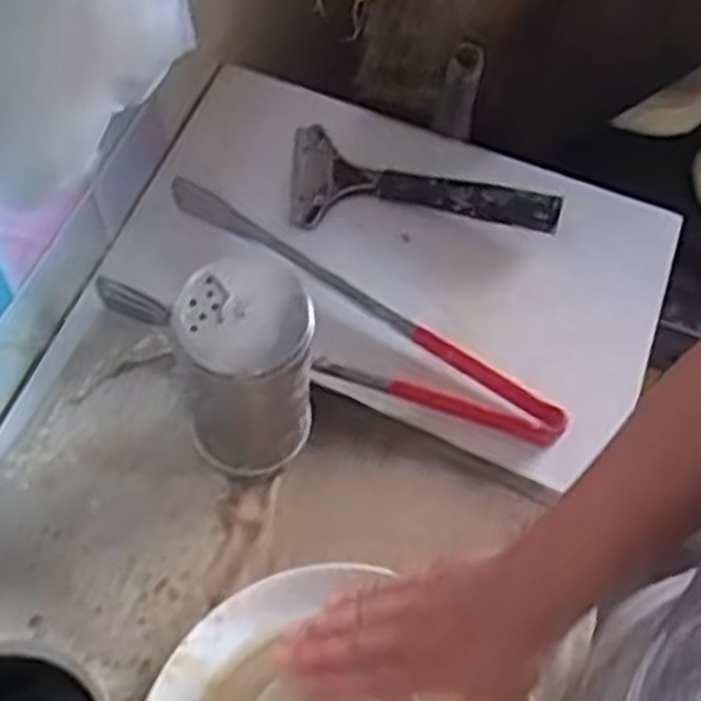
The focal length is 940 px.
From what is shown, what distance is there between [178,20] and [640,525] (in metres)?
0.320

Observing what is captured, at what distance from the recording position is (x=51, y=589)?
0.590 metres

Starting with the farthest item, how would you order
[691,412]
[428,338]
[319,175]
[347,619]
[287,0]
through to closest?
[287,0] > [319,175] > [428,338] > [347,619] > [691,412]

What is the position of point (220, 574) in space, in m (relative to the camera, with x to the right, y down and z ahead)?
(-0.082, 0.141, 0.599)

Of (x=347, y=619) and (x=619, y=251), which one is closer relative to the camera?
(x=347, y=619)

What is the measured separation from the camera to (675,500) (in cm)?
45.2

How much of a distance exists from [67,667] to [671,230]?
21.90 inches

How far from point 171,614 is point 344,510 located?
0.128 m

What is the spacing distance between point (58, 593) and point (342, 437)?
20.9 cm

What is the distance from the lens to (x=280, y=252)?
2.312 feet

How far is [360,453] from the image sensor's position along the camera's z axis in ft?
2.133

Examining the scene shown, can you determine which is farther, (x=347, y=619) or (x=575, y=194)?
(x=575, y=194)

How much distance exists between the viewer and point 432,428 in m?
0.654

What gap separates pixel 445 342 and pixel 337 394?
0.085 metres

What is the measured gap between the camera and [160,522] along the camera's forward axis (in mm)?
614

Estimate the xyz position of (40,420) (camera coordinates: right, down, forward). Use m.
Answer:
(-0.212, 0.048, 0.645)

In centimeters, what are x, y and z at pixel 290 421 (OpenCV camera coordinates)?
(-3.6, 4.2, 56.0)

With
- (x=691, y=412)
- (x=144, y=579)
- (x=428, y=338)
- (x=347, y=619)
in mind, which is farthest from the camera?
(x=428, y=338)

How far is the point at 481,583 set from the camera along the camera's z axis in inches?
20.30

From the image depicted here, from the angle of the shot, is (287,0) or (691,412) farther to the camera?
(287,0)

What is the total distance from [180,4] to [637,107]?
643mm

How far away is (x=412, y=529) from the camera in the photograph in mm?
623

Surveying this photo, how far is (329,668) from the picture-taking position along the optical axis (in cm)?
51.9
